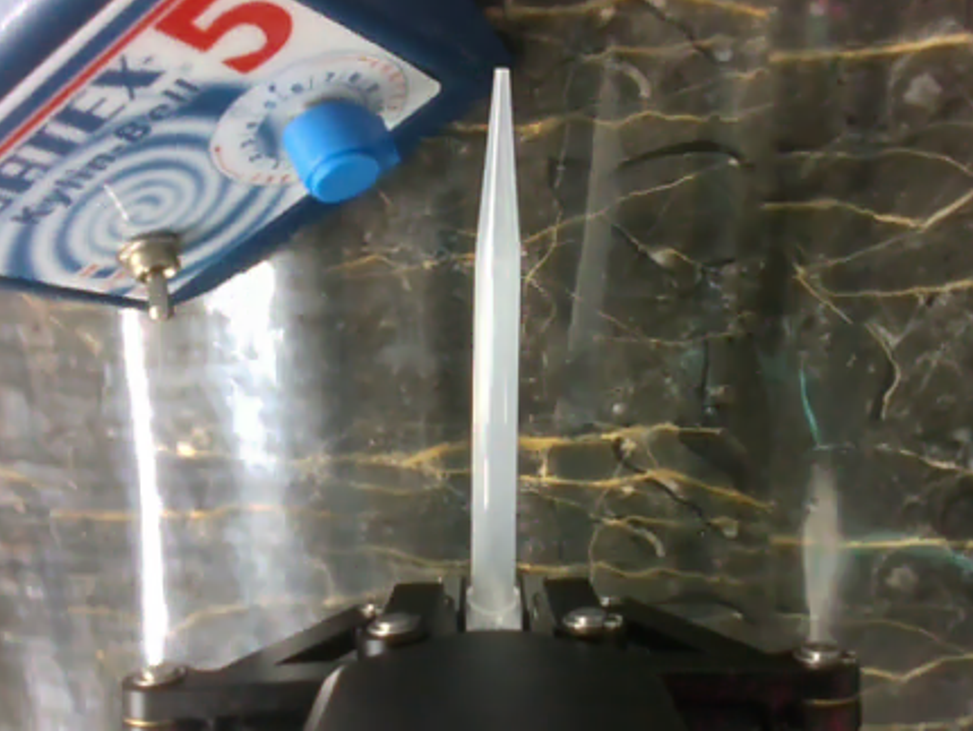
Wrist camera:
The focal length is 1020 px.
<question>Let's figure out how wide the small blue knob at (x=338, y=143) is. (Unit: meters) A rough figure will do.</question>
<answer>0.02</answer>
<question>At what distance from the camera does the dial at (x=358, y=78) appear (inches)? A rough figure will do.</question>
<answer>9</answer>
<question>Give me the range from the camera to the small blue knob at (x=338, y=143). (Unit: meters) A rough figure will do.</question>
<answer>0.23</answer>
